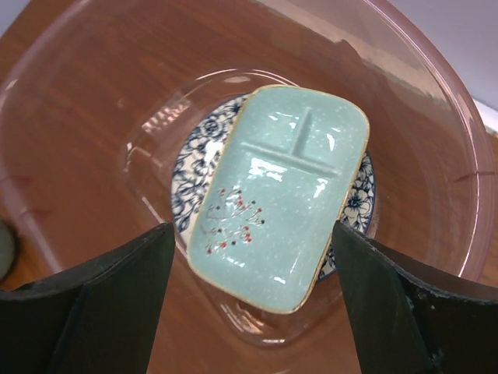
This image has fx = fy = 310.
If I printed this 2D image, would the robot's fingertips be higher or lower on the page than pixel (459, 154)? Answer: In the 2D image, the robot's fingertips appear lower than pixel (459, 154).
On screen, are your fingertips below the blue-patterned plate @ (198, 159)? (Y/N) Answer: Y.
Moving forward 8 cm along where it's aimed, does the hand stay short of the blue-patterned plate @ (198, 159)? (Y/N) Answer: Y
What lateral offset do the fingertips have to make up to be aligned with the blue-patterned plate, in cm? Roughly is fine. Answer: Looks like 6 cm to the left.
